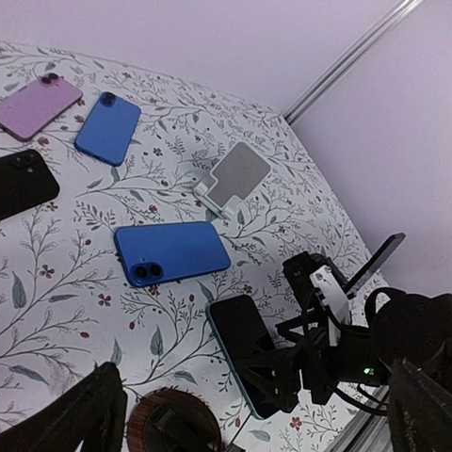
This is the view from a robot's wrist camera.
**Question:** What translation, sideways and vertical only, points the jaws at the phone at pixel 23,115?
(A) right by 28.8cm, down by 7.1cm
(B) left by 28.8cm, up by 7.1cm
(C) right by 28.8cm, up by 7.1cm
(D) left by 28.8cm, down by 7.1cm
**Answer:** (B) left by 28.8cm, up by 7.1cm

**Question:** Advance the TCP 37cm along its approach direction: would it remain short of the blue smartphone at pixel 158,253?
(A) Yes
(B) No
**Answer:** (B) No

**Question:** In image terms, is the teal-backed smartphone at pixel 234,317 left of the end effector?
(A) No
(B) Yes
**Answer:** (B) Yes

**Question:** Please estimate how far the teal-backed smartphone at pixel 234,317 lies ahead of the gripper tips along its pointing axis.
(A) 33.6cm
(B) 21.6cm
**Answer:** (B) 21.6cm

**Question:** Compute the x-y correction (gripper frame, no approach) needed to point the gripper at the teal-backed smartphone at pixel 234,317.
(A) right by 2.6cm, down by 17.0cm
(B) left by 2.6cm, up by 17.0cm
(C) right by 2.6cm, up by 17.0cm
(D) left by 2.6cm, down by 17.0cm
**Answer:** (D) left by 2.6cm, down by 17.0cm

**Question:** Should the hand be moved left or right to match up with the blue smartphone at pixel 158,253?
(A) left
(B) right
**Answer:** (A) left

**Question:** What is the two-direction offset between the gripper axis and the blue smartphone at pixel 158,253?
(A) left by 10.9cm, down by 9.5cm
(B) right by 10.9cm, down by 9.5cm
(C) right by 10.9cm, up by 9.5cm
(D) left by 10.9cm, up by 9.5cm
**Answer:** (A) left by 10.9cm, down by 9.5cm

